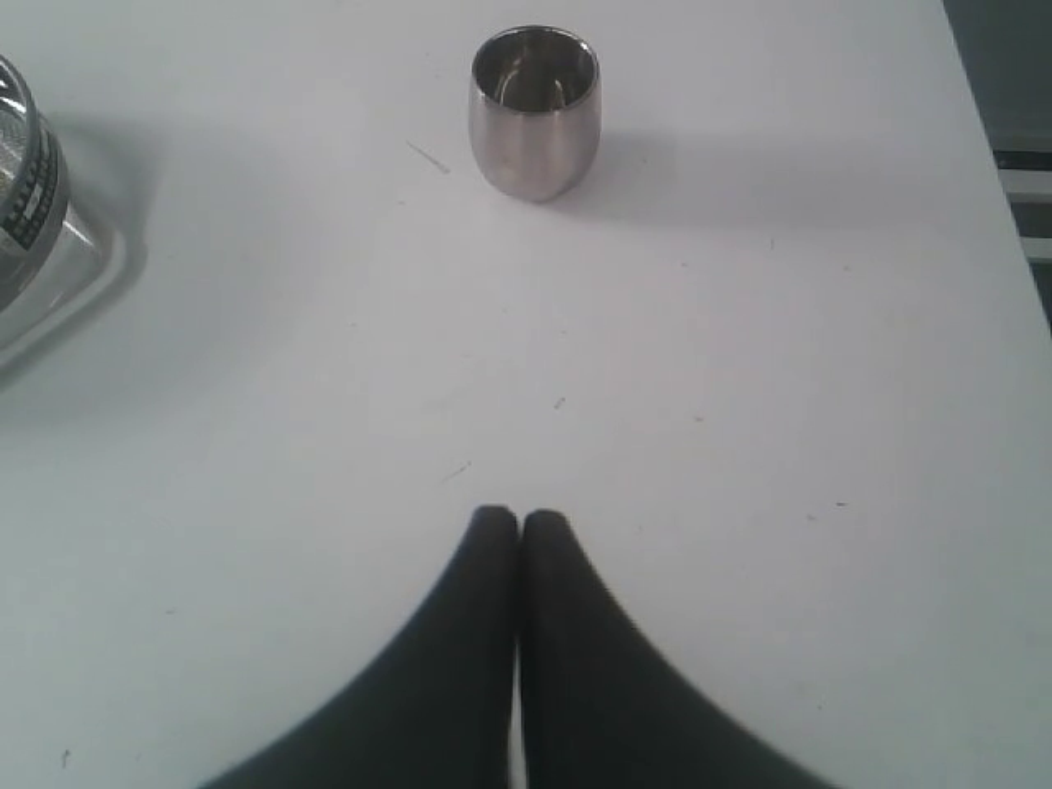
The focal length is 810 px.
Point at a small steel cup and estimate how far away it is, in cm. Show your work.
Pixel: (535, 122)
Endpoints: (470, 114), (600, 114)
Size in pixels = 600 - 470 = 130 px
Physical size ~ 7.0 cm
Depth = focal length * physical size / size in pixels = 810 * 7.0 / 130 = 43.6 cm
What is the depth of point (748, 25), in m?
0.547
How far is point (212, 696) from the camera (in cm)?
34.5
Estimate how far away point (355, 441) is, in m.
0.401
